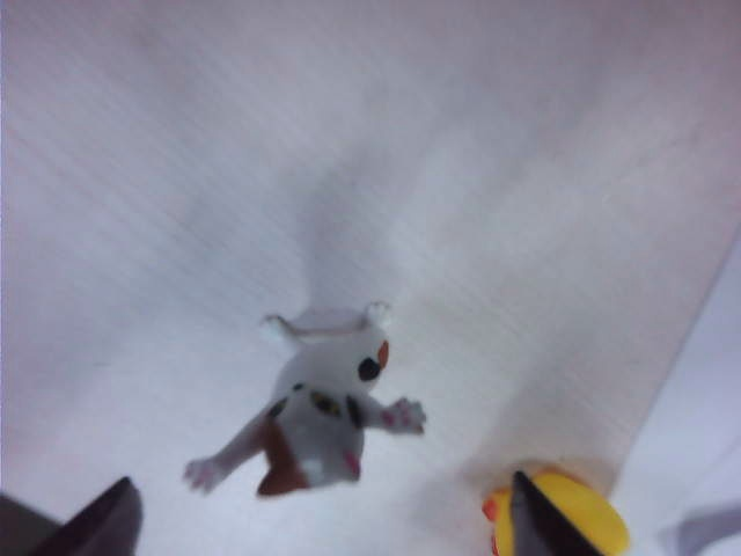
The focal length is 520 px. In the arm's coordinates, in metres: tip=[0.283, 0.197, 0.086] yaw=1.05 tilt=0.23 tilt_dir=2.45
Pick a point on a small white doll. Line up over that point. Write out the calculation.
Small white doll: at (307, 431)
Spot straight below the gripper: (327, 481)
Error right in the image: about -0.004 m
Error up in the image: about 0.009 m
Image right, in the arm's axes = (cos(yaw), sin(yaw)) = (cos(1.05), sin(1.05)) = (0.498, 0.867)
Image up, in the arm's axes = (-sin(yaw), cos(yaw)) = (-0.867, 0.498)
Move = error right * image right + error up * image up = -0.004 * (0.498, 0.867) + 0.009 * (-0.867, 0.498) = (-0.010, 0.001) m
Target = tip + move = (0.283, 0.197) + (-0.010, 0.001) = (0.273, 0.198) m
Distance to move = sqrt((-0.010)^2 + 0.001^2) = 0.010 m
Lined up before the move (within 0.02 m)? 0.010 < 0.02, so yes
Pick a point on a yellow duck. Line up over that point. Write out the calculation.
Yellow duck: at (585, 509)
Spot straight below the gripper: (327, 481)
Error right in the image: about 0.069 m
Error up in the image: about -0.044 m
Image right, in the arm's axes = (cos(yaw), sin(yaw)) = (cos(1.05), sin(1.05)) = (0.498, 0.867)
Image up, in the arm's axes = (-sin(yaw), cos(yaw)) = (-0.867, 0.498)
Move = error right * image right + error up * image up = 0.069 * (0.498, 0.867) + (-0.044) * (-0.867, 0.498) = (0.073, 0.038) m
Target = tip + move = (0.283, 0.197) + (0.073, 0.038) = (0.356, 0.235) m
Distance to move = sqrt(0.073^2 + 0.038^2) = 0.082 m
Lined up before the move (within 0.02 m)? 0.082 >= 0.02, so no
